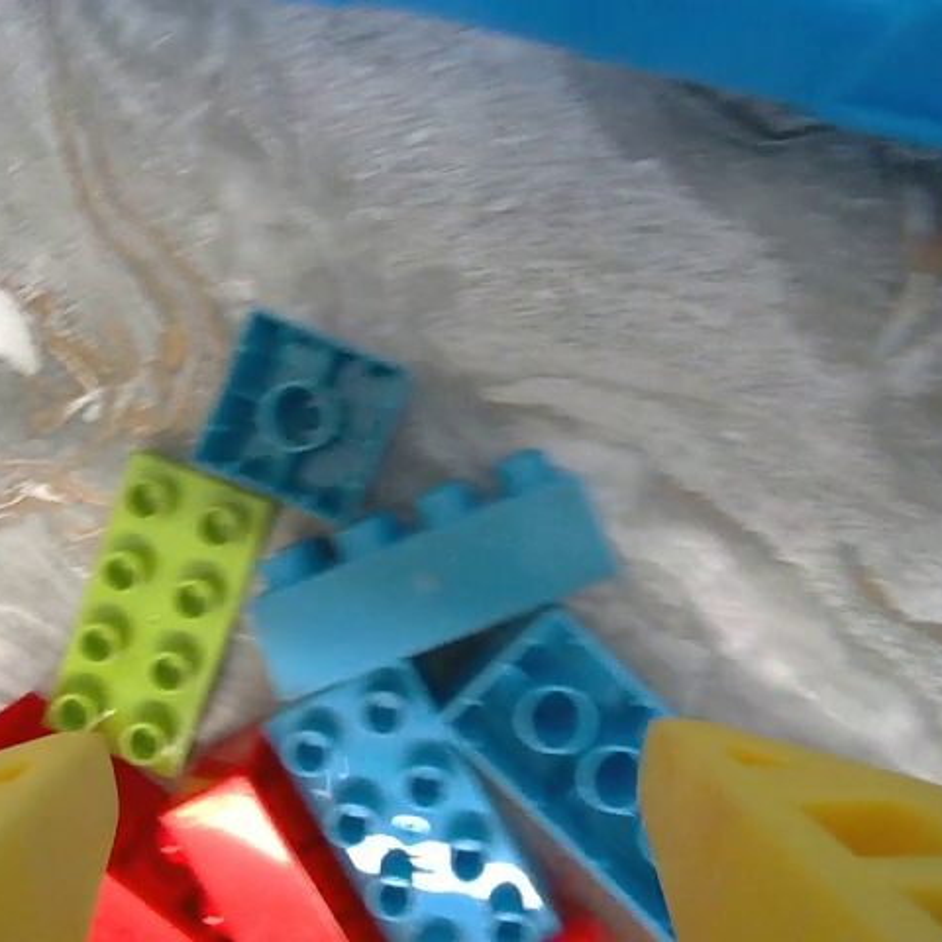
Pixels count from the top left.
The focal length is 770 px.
> In this view, is the light blue lego at (428, 852) located to the right of the fingertips? Yes or no?
Yes.
> Given the fingertips' 33 mm straight-line range, does the light-blue plastic brick at (554, 717) lie out of range? Yes or no?
Yes.
> what side of the lime green lego at (183, 538) is the gripper on, horizontally speaking, in this image?
right
> So if the arm pushes the gripper 10 mm forward, do the fingertips end up past the light blue lego at (428, 852) or not? Yes or no?
No.
> Judging by the image, which way, down or up, should the light-blue plastic brick at (554, 717) go to reach the lime green lego at (183, 538)?
up
> In image coordinates, must the light blue lego at (428, 852) move up or down to reach the lime green lego at (183, 538)?
up
